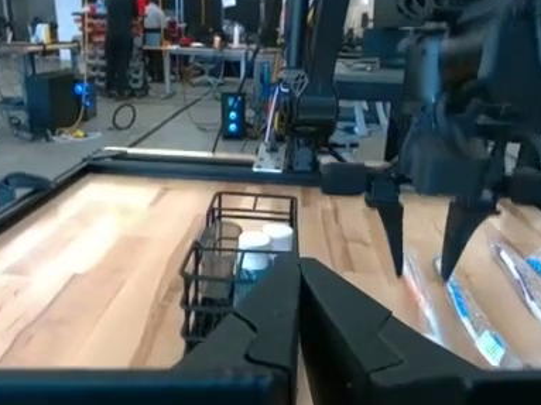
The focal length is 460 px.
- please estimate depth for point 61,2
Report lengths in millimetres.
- Its depth is about 4242 mm.
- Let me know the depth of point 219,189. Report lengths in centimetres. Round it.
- Looks like 74 cm.
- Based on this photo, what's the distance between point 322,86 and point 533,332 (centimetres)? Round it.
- Just about 43 cm.
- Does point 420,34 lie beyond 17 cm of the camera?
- yes
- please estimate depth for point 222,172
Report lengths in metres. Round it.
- Depth: 0.78 m.
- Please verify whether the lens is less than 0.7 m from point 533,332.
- yes
